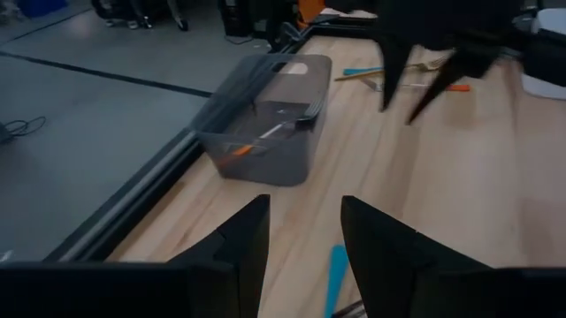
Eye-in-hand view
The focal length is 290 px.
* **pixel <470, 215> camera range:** 0.30 meters.
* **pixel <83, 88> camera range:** 2.52 meters.
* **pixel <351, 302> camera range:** 0.25 meters.
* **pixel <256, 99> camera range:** 0.49 meters.
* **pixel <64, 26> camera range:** 3.86 meters.
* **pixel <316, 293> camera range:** 0.26 meters.
